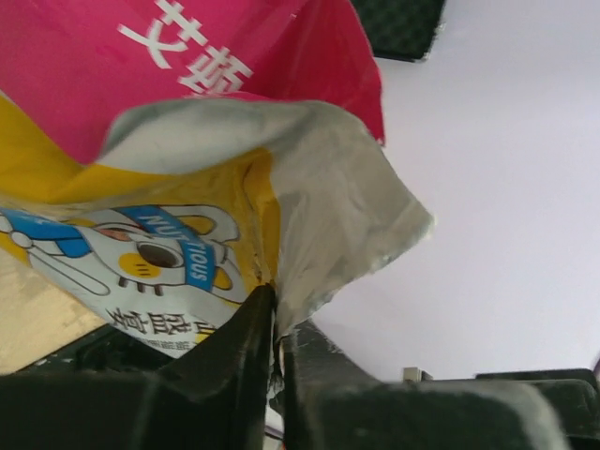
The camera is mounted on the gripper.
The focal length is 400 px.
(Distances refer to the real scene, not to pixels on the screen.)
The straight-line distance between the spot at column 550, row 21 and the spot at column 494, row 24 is 0.077 meters.
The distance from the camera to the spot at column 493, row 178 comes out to 0.653 meters.
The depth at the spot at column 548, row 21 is 0.595 meters.
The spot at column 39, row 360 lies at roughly 0.396 meters from the camera.
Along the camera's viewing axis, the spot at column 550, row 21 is 0.594 meters out.
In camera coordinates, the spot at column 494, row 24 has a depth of 0.615 meters.
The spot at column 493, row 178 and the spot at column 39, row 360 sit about 0.664 meters from each other.
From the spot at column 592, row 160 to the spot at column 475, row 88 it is 0.206 meters.
